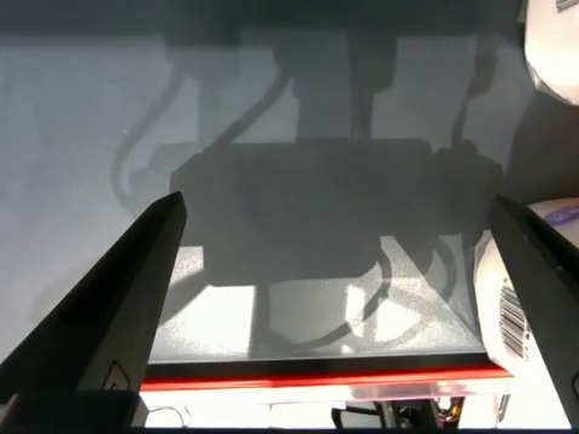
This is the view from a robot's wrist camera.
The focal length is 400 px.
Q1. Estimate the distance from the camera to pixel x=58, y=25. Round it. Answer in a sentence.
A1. I'd estimate 15 cm.

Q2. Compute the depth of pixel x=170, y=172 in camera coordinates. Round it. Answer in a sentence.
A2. That's 16 cm.

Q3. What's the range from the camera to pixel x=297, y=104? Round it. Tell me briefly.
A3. 16 cm or so.

